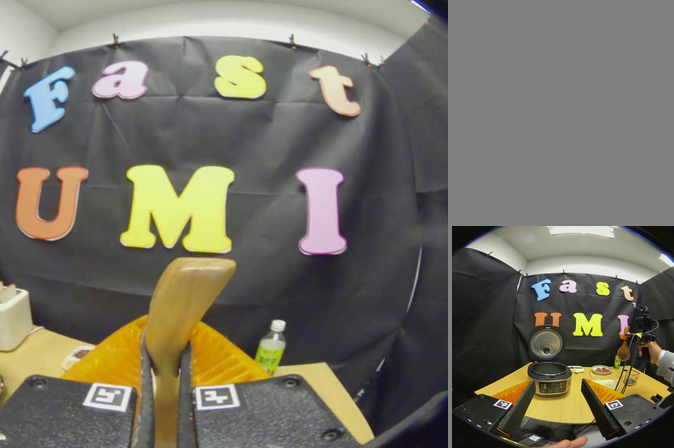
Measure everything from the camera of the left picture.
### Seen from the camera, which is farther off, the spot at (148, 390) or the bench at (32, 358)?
The bench at (32, 358).

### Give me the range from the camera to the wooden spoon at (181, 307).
9.4 centimeters.

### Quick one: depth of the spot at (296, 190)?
79.0 centimeters.

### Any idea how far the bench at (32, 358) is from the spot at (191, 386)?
67.7 centimeters.

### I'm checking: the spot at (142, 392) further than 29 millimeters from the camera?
Yes.

